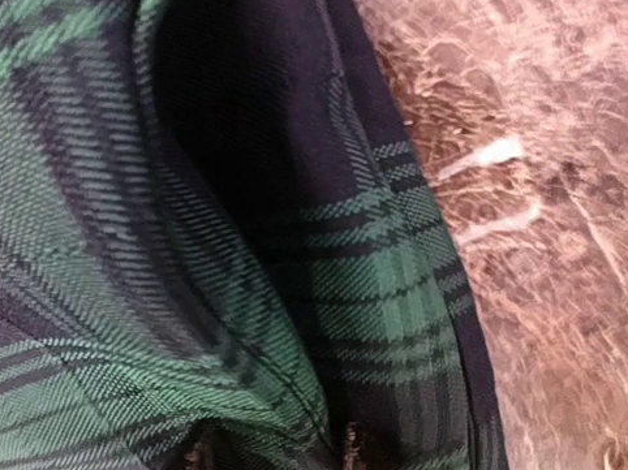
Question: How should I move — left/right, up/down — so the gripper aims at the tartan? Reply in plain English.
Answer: That's 12 millimeters left and 51 millimeters up.

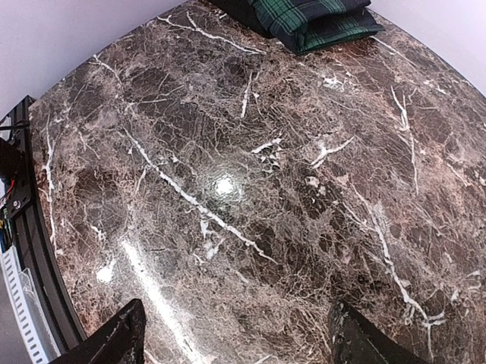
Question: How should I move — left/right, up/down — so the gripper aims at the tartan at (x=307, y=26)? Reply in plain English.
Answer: That's 109 millimeters right and 158 millimeters up.

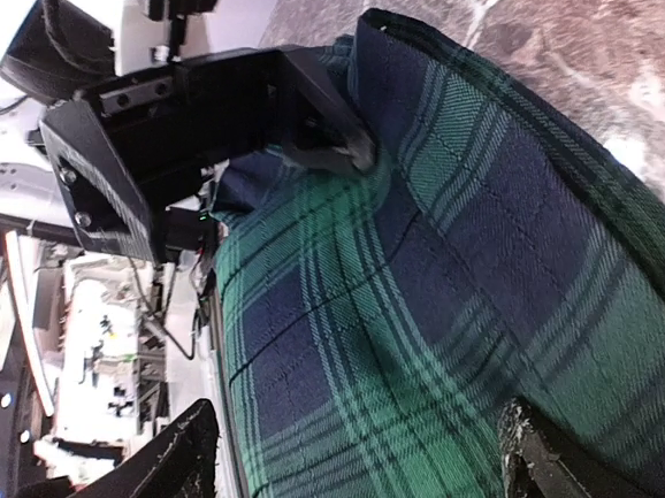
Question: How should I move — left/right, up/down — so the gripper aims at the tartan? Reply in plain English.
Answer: That's 41 millimeters right and 29 millimeters up.

